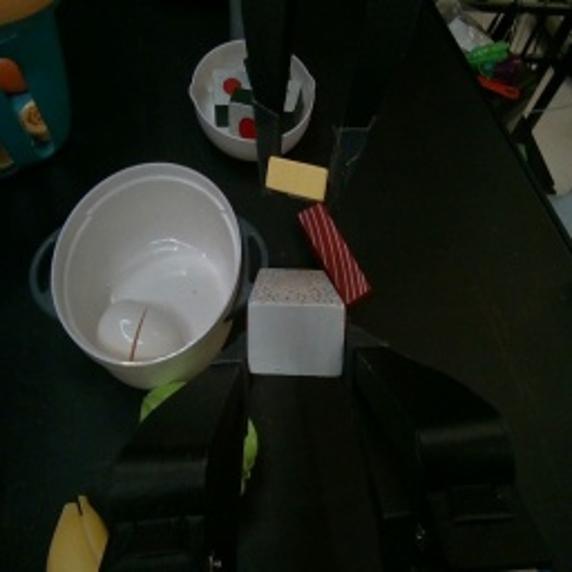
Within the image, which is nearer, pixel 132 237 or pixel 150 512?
pixel 150 512

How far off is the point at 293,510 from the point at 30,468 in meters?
0.17

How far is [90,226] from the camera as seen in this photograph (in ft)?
0.80

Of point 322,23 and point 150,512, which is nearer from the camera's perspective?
point 150,512

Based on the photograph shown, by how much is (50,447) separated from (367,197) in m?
0.30

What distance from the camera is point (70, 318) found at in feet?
0.69

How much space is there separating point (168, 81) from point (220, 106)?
0.08 metres

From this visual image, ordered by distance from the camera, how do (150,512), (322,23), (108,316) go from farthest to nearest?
(322,23)
(108,316)
(150,512)

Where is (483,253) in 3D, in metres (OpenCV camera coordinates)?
(0.186, -0.025, 0.329)

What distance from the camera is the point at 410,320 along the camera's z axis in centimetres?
29.4

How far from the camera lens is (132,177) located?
0.830ft

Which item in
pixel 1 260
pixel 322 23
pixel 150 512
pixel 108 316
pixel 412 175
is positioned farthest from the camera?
pixel 322 23

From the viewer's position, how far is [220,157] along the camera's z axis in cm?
34.2

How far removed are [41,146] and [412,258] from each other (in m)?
0.34

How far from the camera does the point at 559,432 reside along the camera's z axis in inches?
10.61

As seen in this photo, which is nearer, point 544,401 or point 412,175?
point 544,401

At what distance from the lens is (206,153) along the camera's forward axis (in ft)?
1.12

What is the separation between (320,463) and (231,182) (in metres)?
0.20

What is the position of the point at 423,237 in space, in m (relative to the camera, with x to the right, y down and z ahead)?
(0.128, -0.036, 0.329)

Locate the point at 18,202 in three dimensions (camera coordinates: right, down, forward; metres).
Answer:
(-0.231, -0.056, 0.298)

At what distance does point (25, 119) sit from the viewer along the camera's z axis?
0.937 ft

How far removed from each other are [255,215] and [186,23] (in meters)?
0.23

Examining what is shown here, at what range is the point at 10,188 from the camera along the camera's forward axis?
30.3 centimetres
